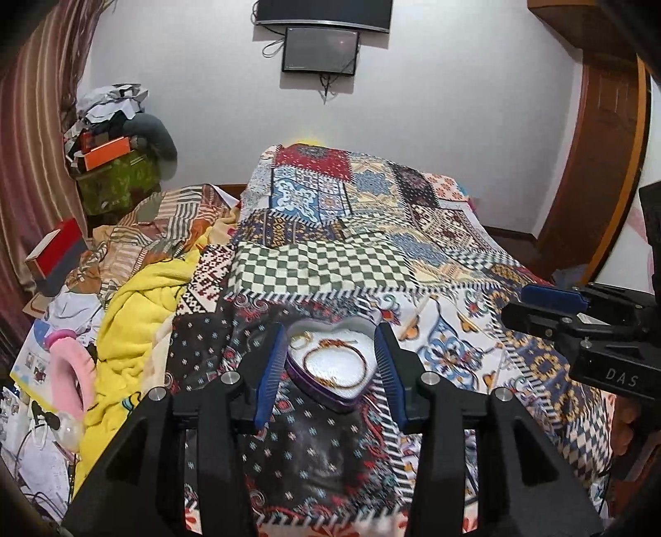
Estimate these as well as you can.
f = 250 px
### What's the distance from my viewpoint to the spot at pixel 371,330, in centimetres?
26.1 cm

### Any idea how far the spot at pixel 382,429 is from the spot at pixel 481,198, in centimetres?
195.8 cm

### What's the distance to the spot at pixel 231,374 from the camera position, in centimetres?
7.7 cm

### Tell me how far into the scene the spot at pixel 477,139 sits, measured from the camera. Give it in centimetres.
136.6 cm

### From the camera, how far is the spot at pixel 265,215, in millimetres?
532 mm

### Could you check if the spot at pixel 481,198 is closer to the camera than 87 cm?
Nope

